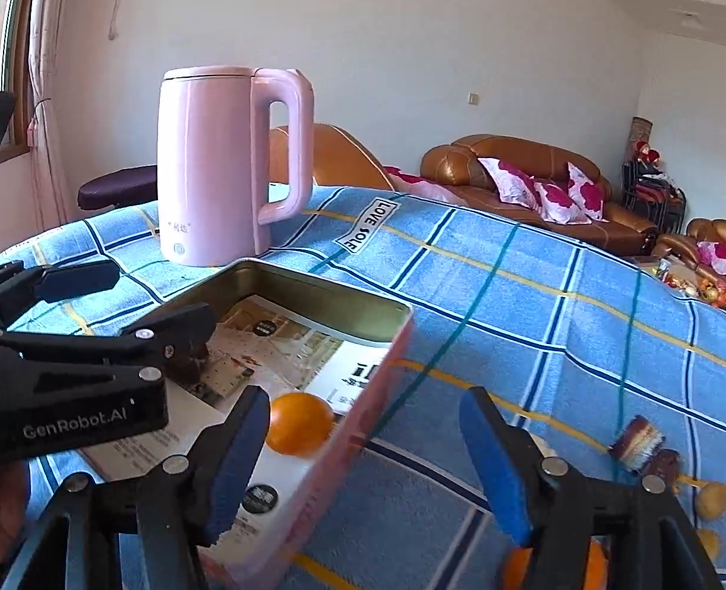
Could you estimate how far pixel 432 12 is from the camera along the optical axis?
1.951 m

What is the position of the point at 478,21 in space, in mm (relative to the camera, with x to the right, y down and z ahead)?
(864, -2050, 2062)

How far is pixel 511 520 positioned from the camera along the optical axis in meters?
0.064

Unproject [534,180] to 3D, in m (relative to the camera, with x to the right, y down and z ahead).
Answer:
(1.211, -0.809, 2.282)

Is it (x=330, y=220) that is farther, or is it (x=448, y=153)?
(x=448, y=153)

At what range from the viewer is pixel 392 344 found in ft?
0.658

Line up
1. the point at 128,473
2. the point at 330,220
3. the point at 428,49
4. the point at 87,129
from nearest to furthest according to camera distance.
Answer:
the point at 128,473, the point at 330,220, the point at 87,129, the point at 428,49

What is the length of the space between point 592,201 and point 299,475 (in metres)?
3.088

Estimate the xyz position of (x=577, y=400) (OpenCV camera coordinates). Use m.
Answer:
(0.156, 0.077, 0.225)

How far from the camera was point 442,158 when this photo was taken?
229.7cm

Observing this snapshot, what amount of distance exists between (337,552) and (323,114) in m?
2.338

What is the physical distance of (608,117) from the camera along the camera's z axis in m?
2.853

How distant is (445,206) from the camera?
0.426 metres

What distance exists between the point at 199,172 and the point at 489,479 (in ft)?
1.192

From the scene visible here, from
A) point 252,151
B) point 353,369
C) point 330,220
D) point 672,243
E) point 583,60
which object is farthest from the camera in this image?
point 583,60

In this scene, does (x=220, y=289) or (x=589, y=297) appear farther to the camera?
(x=589, y=297)

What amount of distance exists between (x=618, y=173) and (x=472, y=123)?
2.160 m

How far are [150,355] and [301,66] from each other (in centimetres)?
229.7

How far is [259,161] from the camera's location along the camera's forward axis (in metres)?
0.358

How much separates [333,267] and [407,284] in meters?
0.079

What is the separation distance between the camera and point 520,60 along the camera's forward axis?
7.597 ft

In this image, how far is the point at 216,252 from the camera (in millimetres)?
366

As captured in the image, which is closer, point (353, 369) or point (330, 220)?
point (353, 369)
